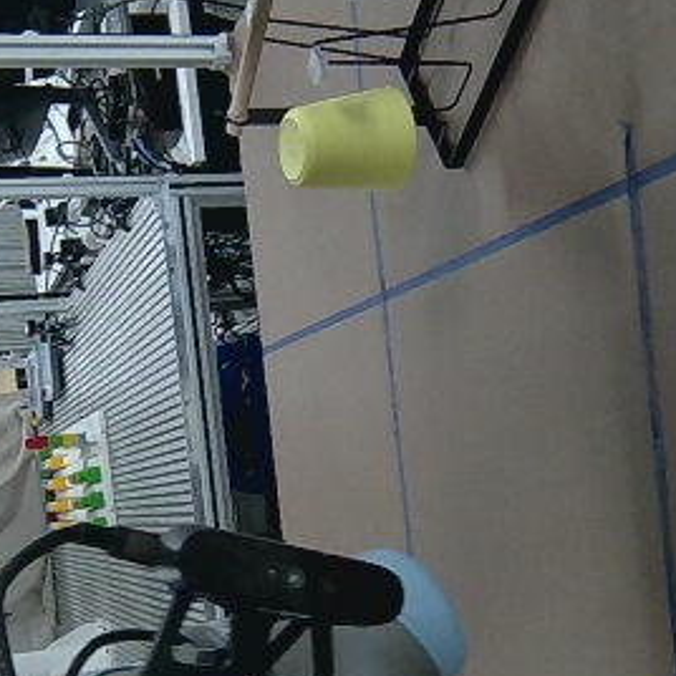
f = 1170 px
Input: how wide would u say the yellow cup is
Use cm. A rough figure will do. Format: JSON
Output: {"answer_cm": 6}
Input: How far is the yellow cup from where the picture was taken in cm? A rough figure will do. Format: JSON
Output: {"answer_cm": 85}
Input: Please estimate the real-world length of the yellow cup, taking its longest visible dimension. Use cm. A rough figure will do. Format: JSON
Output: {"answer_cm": 10}
